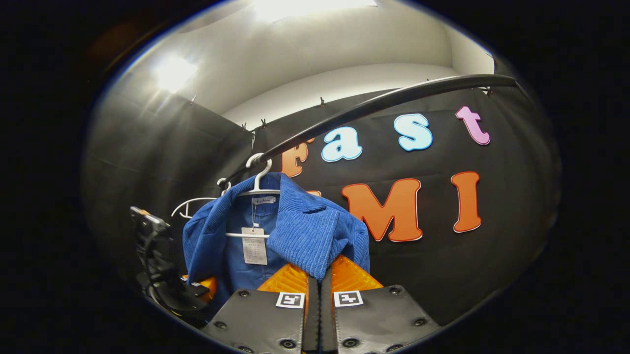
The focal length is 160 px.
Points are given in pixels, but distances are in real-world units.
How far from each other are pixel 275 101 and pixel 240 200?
2.210 metres

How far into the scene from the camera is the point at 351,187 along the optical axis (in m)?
0.749

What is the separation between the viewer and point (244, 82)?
1750 millimetres

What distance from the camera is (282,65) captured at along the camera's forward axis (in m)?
1.544

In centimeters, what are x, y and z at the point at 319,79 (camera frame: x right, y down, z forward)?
(4.6, -163.3, 180.6)

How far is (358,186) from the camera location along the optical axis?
2.410 ft

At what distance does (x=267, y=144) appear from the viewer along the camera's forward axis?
3.898ft

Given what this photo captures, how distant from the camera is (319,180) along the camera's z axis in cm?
85.0

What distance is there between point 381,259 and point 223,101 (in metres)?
3.101

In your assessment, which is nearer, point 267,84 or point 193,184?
point 193,184

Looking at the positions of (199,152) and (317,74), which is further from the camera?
(317,74)

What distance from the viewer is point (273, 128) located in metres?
1.240

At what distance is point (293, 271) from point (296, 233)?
1.56 inches

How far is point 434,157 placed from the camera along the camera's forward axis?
58.1 centimetres

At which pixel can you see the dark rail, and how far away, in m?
(383, 102), 0.150 m

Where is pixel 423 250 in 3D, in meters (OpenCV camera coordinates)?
(0.464, 0.342, 0.504)

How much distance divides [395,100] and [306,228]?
0.184 meters

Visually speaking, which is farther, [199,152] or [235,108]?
[235,108]
